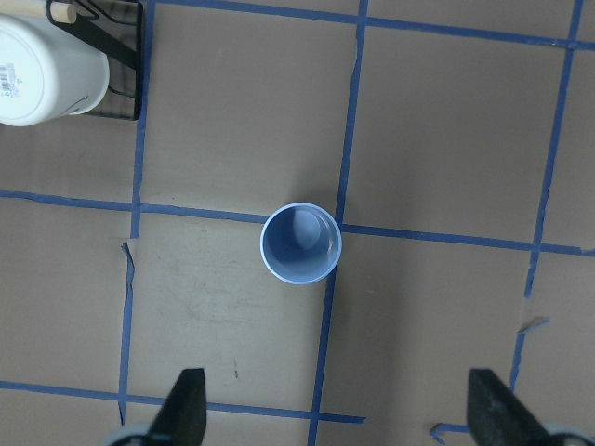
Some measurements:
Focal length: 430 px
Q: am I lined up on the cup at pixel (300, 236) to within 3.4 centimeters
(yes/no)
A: Yes.
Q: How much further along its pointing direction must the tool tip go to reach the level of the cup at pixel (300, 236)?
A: 36.0 centimeters.
